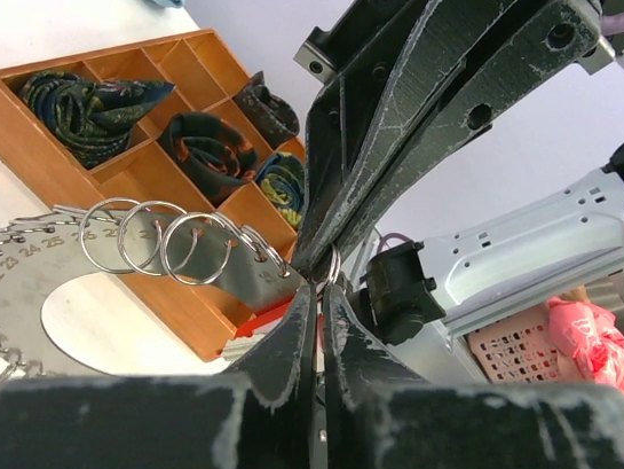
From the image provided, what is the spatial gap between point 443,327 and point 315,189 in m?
0.722

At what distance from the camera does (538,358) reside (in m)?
0.804

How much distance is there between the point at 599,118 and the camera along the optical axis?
621 mm

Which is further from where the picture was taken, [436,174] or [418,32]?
[436,174]

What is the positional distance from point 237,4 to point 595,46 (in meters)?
0.644

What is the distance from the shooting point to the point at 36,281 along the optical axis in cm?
15.2

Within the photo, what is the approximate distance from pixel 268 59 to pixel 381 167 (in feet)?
2.030

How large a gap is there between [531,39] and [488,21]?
1.5cm

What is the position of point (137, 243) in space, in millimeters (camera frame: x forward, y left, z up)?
(145, 56, -3)

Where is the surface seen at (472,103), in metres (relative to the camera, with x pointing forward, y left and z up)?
(0.146, -0.053, 0.043)

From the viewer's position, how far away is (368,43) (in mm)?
165

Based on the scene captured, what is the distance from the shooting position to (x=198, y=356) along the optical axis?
0.377 m

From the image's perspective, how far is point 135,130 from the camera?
15.23 inches

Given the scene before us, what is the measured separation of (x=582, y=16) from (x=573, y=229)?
0.310 m

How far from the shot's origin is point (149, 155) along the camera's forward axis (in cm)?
39.6

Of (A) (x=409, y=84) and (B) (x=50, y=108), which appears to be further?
(B) (x=50, y=108)

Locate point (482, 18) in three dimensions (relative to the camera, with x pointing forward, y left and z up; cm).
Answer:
(13.4, -5.2, 6.5)

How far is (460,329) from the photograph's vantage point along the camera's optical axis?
32.54 inches

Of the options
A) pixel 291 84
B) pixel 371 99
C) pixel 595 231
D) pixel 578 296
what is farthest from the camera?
pixel 578 296

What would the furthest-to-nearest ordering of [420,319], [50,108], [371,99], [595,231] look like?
[420,319], [595,231], [50,108], [371,99]

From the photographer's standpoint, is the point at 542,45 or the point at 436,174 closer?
the point at 542,45

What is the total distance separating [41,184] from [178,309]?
5.29 inches

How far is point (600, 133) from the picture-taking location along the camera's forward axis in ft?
2.064
